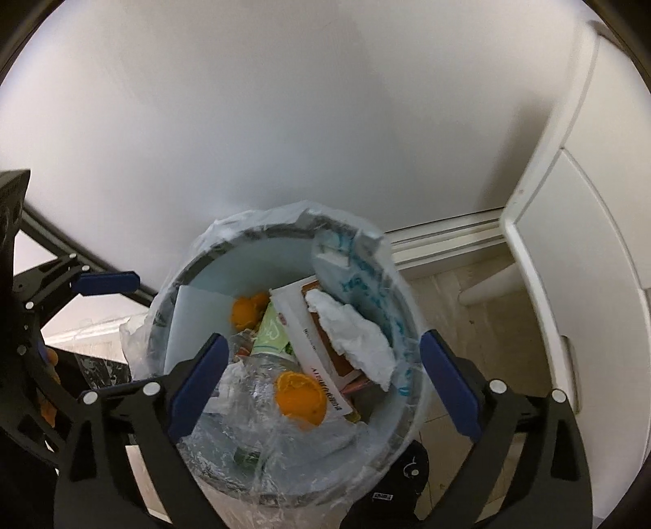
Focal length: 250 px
Q: How far away from the viewer does pixel [151, 363] sit?
A: 9.3 cm
B: 44.0 cm
C: 20.2 cm
A: C
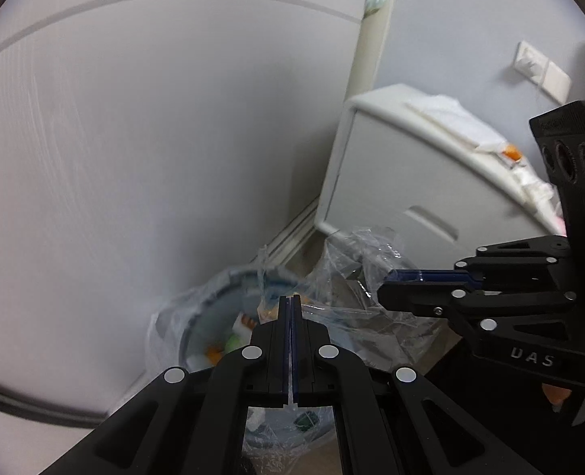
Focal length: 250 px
Q: How far away from the viewer does pixel [140, 206] sit?
A: 24.0 cm
B: 15.1 cm
A: A
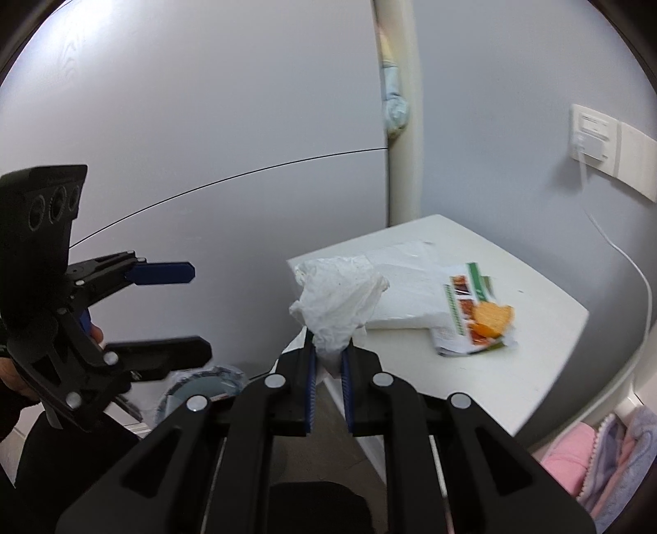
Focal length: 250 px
Q: How far away from the viewer does pixel [166, 169] sit?
A: 16.1 cm
B: 33.5 cm
A: B
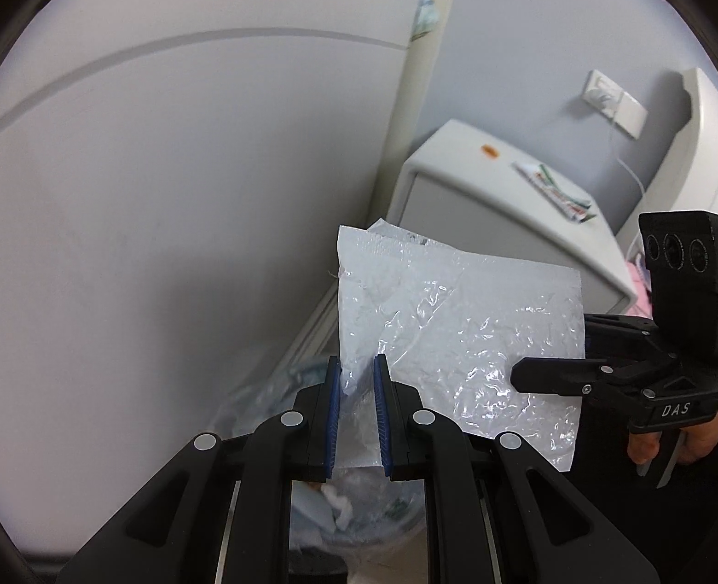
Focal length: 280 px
Q: How far away from the viewer does pixel [356, 191] sit?
A: 53.8 cm
B: 111.7 cm
A: A
